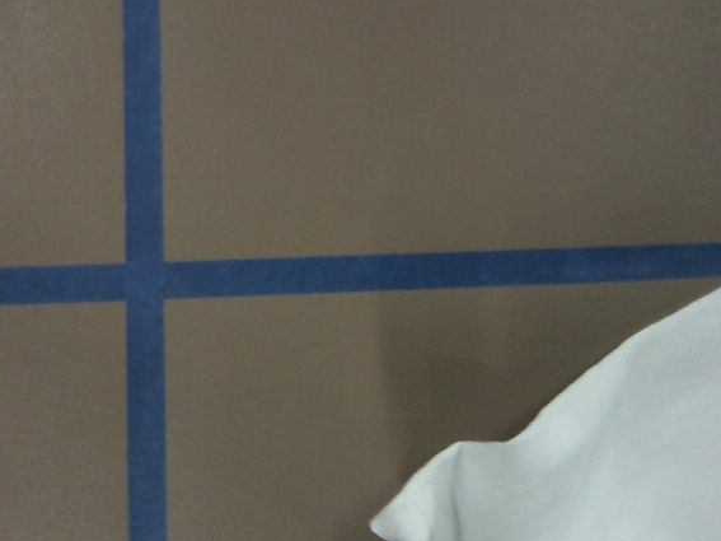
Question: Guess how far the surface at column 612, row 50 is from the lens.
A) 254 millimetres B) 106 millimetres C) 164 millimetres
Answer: C

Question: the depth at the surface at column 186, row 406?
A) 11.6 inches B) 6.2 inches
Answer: B

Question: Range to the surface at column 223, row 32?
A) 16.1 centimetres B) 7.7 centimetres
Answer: A

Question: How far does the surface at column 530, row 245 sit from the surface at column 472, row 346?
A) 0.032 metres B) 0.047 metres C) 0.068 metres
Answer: A

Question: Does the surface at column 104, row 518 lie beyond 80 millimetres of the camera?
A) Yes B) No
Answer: A

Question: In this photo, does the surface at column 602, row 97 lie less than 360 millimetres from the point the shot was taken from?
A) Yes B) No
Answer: A

